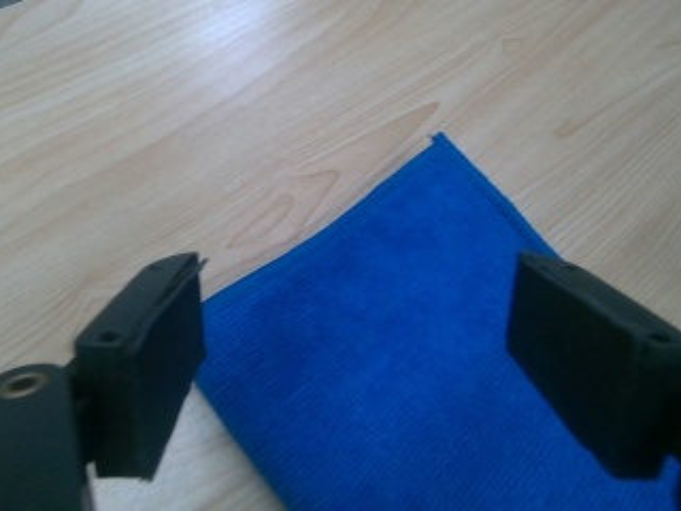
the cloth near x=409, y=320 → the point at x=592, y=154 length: 14.0 cm.
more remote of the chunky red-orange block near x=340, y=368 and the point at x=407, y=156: Chunky red-orange block not visible.
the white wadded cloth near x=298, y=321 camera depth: Not in view.
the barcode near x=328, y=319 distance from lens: Barcode not found.
